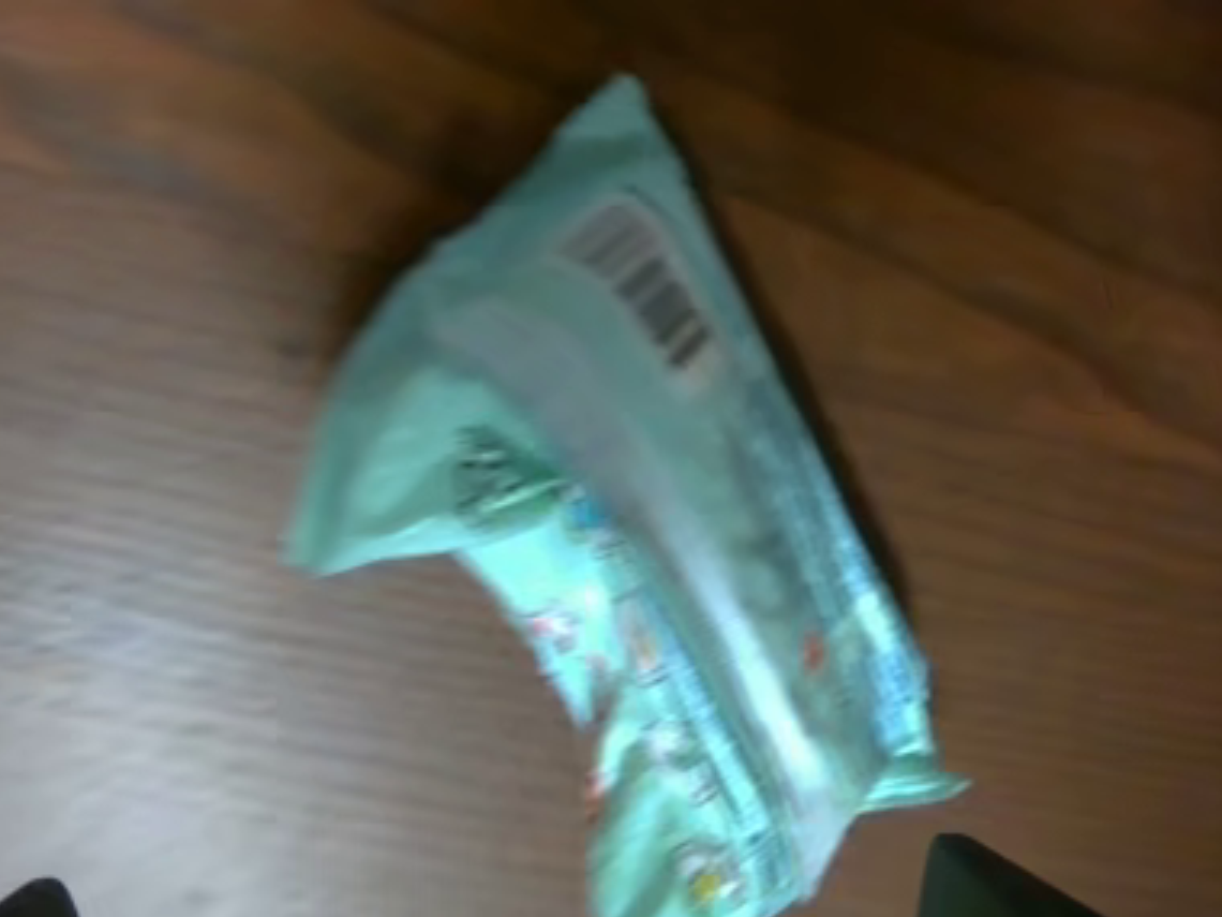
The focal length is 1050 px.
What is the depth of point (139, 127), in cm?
15.1
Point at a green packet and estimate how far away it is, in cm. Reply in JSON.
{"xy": [564, 439], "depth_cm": 13.1}
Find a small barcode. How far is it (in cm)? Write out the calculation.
Pixel: (615, 242)
Edge pixels: (588, 218), (709, 343)
Span in pixels = √((709 − 588)² + (343 − 218)²) = 174 px
Physical span ≈ 2.3 cm
Depth = focal length × physical span / span in pixels = 1050 × 2.3 / 174 = 13.9 cm
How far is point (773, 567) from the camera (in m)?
0.15
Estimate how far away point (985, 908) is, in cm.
8.3
